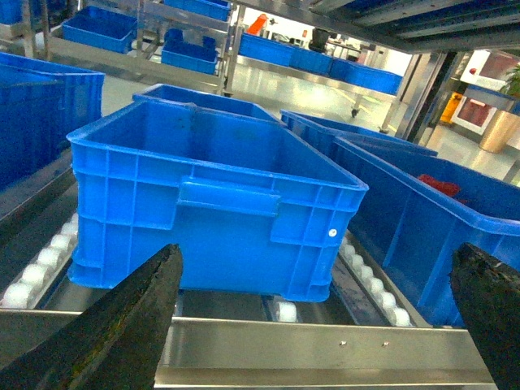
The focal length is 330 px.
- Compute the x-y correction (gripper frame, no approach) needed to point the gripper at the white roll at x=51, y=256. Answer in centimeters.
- left: 28.3 centimeters, down: 19.0 centimeters
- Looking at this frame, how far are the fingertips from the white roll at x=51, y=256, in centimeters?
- about 41.2 centimeters
